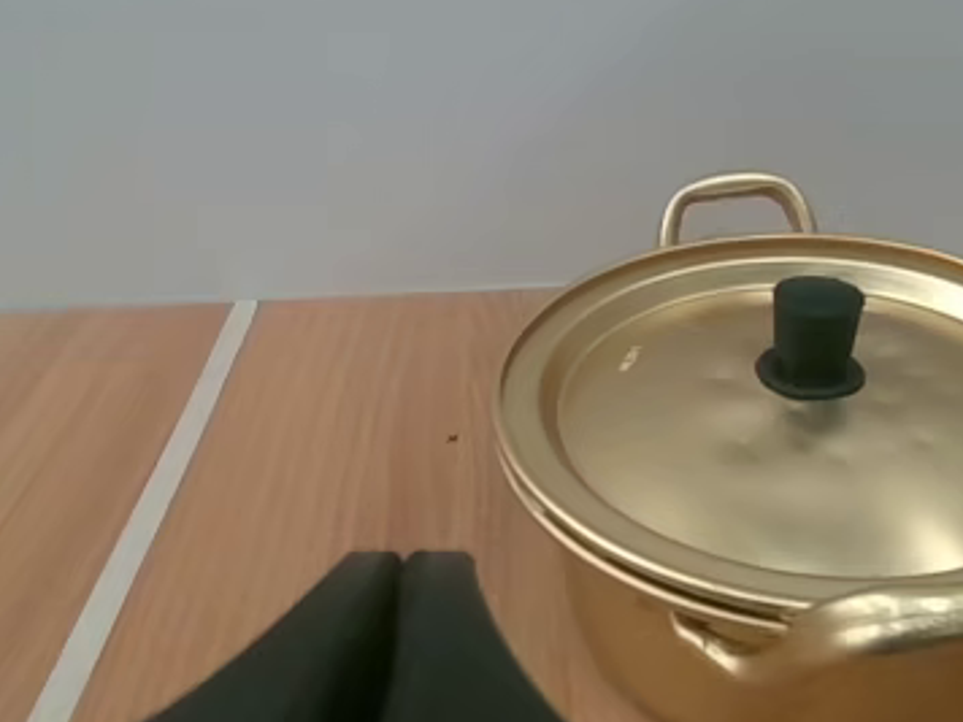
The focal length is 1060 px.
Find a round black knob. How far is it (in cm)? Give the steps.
Position in the image: (815, 309)
Endpoints: (811, 277), (811, 398)
Apparent size = 398 - 277 = 121 px
Actual size ≈ 3.1 cm
Distance from the camera = focal length × actual size / apparent size = 1060 × 3.1 / 121 = 27.2 cm
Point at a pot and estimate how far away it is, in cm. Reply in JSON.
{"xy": [839, 471], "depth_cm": 24.4}
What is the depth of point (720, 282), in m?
0.332
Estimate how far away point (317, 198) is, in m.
0.472
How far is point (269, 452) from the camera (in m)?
0.393
